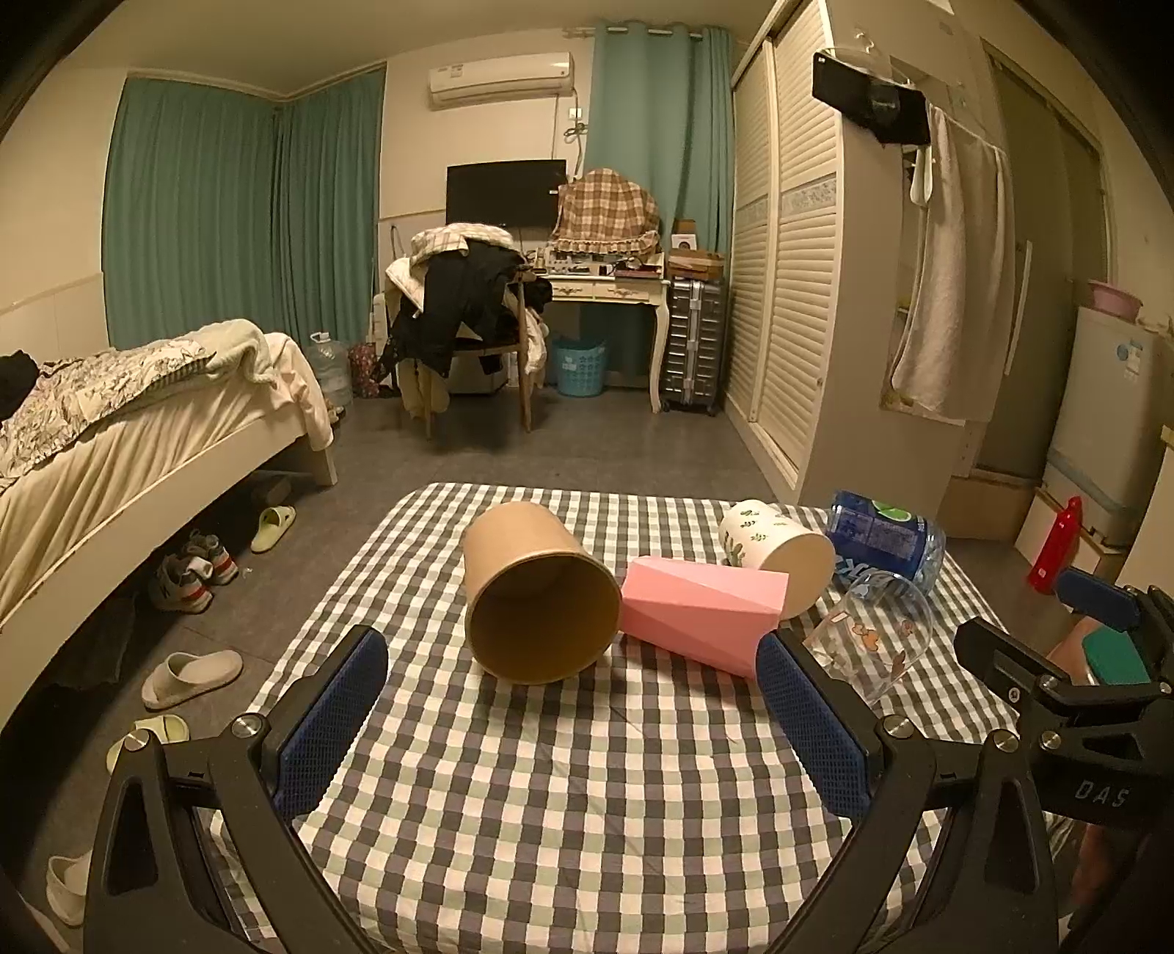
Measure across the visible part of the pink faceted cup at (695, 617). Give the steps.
True size ≈ 5.7 cm
Edges: (684, 657), (712, 564)
Apparent size = √((712 − 684)² + (657 − 564)²) = 97 px
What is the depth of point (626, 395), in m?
2.592
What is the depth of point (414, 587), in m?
0.313
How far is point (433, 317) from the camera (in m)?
1.457
